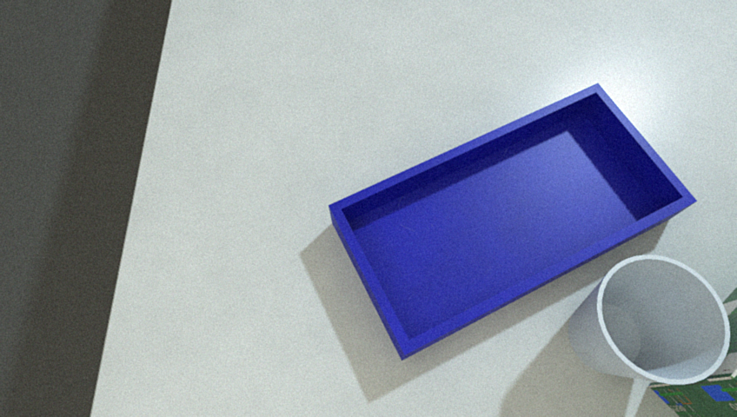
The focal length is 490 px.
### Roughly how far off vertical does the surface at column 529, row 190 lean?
90 degrees.

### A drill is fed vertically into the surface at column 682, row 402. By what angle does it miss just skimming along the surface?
0 degrees.

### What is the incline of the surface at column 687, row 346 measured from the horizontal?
81 degrees.

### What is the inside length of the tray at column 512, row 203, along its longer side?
25.8 cm.

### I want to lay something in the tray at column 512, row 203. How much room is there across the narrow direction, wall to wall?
11.8 cm.

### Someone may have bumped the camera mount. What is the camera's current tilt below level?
67 degrees.

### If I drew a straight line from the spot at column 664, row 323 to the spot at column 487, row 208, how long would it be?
16.1 cm.

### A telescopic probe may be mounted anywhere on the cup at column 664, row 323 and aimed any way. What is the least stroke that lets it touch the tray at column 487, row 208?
2.2 cm.

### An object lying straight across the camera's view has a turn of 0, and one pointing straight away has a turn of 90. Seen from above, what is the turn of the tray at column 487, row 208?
27 degrees.

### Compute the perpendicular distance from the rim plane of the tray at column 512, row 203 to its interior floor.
3.3 cm.

